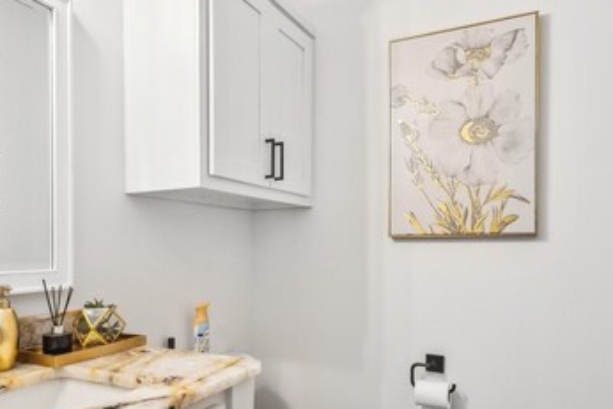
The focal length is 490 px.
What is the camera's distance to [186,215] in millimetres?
1896

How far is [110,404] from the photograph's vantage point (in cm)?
92

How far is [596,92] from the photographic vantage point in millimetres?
1779

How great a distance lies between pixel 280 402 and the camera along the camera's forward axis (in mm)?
2188

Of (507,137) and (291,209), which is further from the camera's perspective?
(291,209)

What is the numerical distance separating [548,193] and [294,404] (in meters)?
1.35

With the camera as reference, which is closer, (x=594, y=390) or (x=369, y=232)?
(x=594, y=390)

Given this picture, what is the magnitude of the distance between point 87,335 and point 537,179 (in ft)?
5.22

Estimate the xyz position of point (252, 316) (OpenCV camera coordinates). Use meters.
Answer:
(-0.26, 0.53, 2.27)

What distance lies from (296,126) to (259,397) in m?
1.24

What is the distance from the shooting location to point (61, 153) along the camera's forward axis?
1.40 meters

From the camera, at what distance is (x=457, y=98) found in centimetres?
194

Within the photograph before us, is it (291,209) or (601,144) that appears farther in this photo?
(291,209)

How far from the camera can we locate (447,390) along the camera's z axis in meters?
1.81

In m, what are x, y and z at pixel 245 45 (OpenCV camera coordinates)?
(-0.22, -0.54, 1.72)

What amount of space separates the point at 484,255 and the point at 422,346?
0.43 metres

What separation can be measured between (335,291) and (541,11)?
1.30m

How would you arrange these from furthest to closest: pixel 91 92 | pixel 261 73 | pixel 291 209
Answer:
pixel 291 209 → pixel 261 73 → pixel 91 92

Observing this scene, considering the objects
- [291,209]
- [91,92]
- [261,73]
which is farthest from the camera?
[291,209]

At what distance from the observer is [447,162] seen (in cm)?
193

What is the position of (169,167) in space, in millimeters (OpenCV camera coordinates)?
(-441, -114, 1552)

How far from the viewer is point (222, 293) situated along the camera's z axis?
2.08 m

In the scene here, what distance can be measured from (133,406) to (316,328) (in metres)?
1.30
